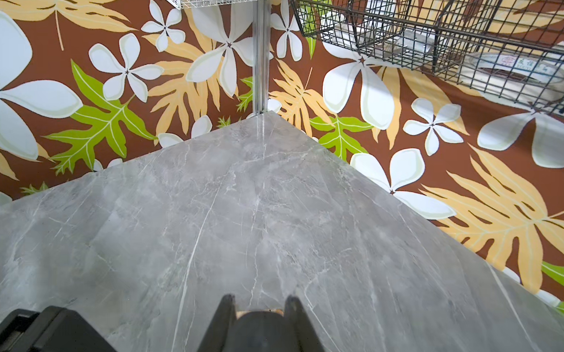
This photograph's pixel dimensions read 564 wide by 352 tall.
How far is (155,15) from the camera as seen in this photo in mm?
501

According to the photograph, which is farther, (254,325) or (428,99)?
(428,99)

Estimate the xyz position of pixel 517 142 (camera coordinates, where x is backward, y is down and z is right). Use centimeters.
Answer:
(-39.1, -4.6, 33.7)

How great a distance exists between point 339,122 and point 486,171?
0.289 metres

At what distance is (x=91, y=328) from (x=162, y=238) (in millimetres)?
330

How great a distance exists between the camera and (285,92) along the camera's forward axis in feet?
2.391

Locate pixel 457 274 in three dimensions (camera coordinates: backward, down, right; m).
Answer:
(-0.438, 0.149, 0.284)

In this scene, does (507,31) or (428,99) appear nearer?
(507,31)

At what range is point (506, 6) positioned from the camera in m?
0.335

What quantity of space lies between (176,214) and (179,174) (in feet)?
0.379

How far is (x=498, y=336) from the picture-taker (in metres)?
0.377

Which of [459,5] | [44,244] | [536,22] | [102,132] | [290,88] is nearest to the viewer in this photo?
[536,22]

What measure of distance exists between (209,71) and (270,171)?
317mm

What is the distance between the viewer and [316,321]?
362mm

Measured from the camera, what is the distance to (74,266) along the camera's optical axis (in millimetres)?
380

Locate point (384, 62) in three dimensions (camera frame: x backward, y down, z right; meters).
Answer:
(-0.485, -0.201, 0.192)

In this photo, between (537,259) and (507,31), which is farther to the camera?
(537,259)

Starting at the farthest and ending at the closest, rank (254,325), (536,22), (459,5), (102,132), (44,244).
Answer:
(102,132), (44,244), (459,5), (536,22), (254,325)

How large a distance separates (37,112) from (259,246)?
512 mm

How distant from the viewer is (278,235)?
0.458 metres

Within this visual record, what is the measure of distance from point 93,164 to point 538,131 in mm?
846

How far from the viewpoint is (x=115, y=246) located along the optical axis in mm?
412

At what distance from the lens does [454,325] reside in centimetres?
38.1
